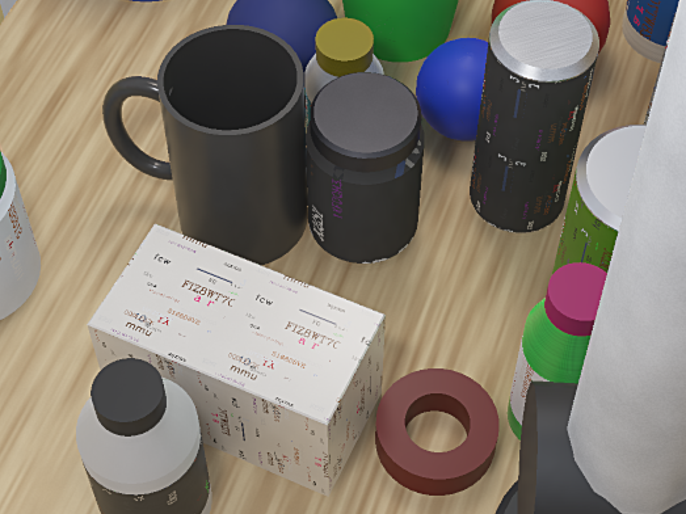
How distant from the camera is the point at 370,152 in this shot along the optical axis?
66.8cm

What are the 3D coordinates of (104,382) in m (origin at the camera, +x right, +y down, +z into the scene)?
(-0.099, 0.052, 0.579)

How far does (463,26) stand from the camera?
2.770 ft

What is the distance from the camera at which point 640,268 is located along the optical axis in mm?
421

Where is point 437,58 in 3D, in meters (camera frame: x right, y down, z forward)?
(0.052, -0.110, 0.761)

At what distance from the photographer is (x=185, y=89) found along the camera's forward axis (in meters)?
0.708

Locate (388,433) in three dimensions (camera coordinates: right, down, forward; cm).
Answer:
(2.2, 8.5, 67.0)

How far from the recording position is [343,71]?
71.3 cm

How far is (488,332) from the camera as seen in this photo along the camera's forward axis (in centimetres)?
72.4

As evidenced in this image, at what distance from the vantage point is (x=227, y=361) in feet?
2.052

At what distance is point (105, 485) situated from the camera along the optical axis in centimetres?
60.1

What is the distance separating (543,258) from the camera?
29.50 inches
